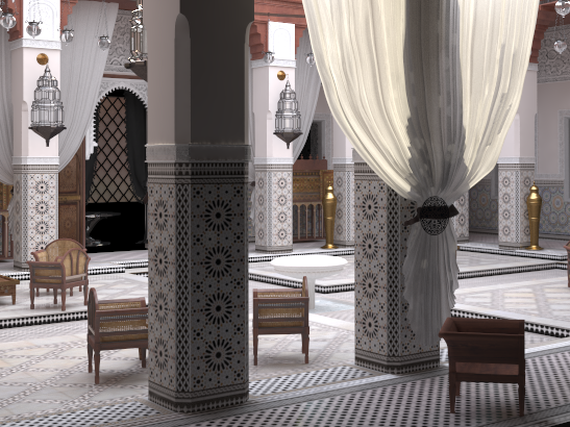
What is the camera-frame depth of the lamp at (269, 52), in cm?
649.7
